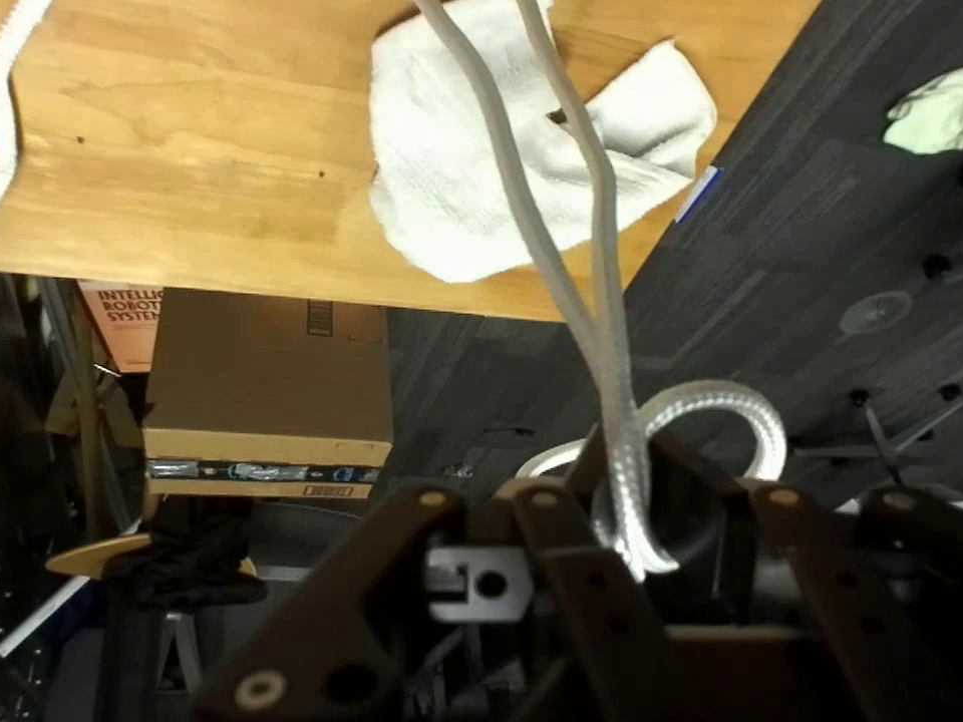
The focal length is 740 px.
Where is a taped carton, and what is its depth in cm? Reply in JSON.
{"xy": [267, 371], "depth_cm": 105.5}
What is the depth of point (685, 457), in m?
0.146
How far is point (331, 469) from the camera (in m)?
1.101
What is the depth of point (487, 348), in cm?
226.3
